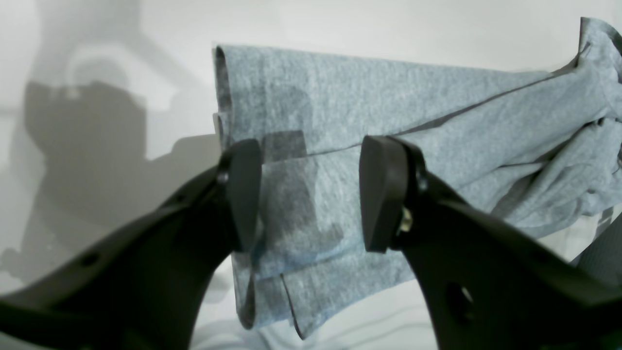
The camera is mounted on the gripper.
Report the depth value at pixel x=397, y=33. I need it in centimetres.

It's 18.4 centimetres away.

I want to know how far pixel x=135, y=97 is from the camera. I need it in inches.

It's 5.2 inches away.

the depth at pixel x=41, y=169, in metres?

The depth is 0.125 metres.

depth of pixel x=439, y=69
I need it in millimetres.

Approximately 205 millimetres.

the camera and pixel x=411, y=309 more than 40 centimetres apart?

No

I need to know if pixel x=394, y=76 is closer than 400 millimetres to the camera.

Yes

